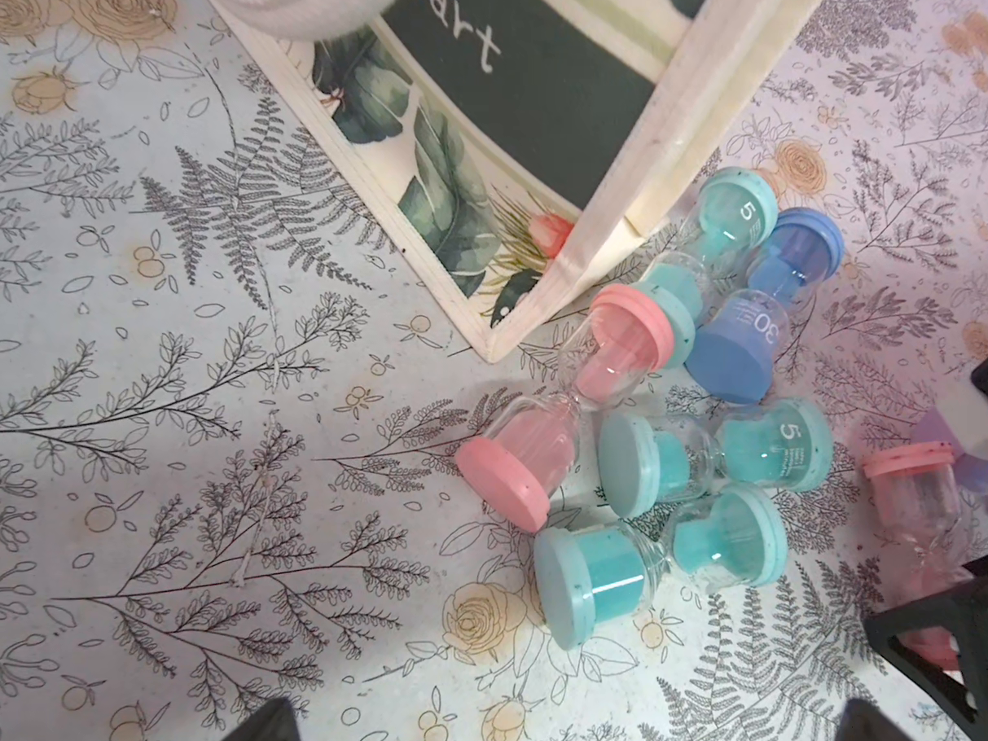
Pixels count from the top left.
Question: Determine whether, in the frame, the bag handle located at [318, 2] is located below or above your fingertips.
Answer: Above.

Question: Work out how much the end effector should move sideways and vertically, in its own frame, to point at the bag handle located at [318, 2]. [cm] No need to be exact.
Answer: left: 6; up: 11

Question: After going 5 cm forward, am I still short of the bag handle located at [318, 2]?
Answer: Yes.

